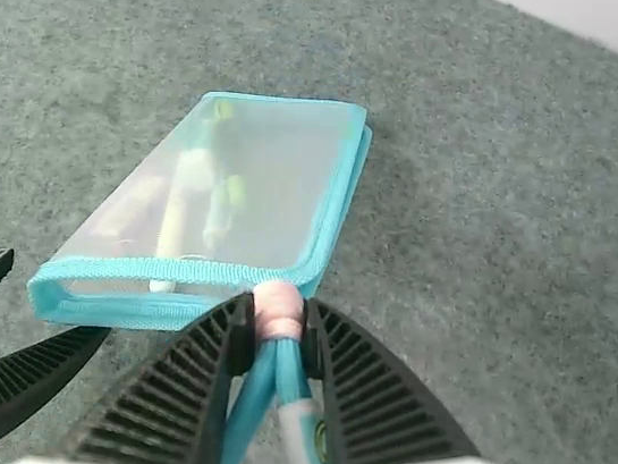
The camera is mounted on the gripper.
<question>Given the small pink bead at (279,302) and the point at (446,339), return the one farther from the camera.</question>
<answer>The point at (446,339)</answer>
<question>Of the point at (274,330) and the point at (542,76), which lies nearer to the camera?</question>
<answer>The point at (274,330)</answer>
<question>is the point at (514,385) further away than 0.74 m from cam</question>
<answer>No</answer>
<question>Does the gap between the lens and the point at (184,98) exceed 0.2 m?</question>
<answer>Yes</answer>
